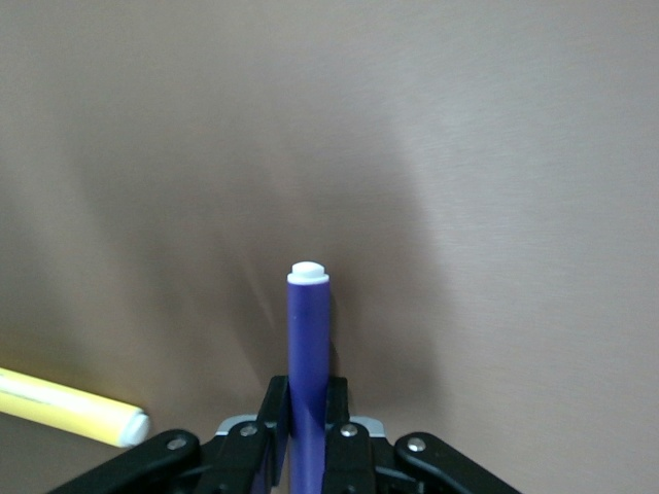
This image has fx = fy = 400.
How far does the camera sit from the yellow pen seen at (x=73, y=407)? A rough figure will do.

The camera sees the yellow pen seen at (x=73, y=407) at a depth of 17 centimetres.

Tell me which of the purple pen seen at (x=308, y=360) and the spot at pixel (x=210, y=409) sits nearer to the lens.

From the camera's viewpoint, the closer of the purple pen seen at (x=308, y=360) and the spot at pixel (x=210, y=409) is the purple pen seen at (x=308, y=360).

Give me the range from the camera to the spot at pixel (x=125, y=105). A rough figure will do.

From where the picture was taken, the spot at pixel (x=125, y=105) is about 16 centimetres away.

